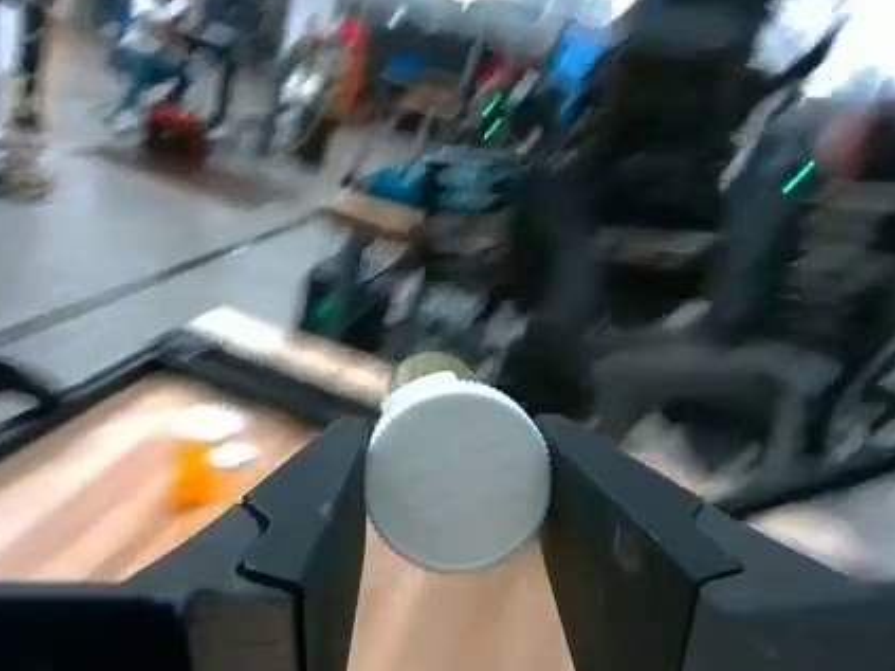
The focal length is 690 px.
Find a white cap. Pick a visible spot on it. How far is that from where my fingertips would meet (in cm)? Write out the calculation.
Where the fingertips would meet: pixel (459, 451), depth: about 11.0 cm
White cap: pixel (460, 462), depth: about 9.9 cm
Ahead = object depth - fingertip depth = 9.9 - 11.0 = -1.1 cm
Right of the fingertips: about -0.1 cm
Down from the fingertips: about 0.0 cm
Straight-line distance = sqrt(ahead^2 + right^2 + down^2) = sqrt((-1.1)^2 + (-0.1)^2 + 0.0^2) = 1.1 cm
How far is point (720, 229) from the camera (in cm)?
25.5
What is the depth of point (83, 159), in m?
4.753
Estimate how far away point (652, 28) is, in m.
0.251
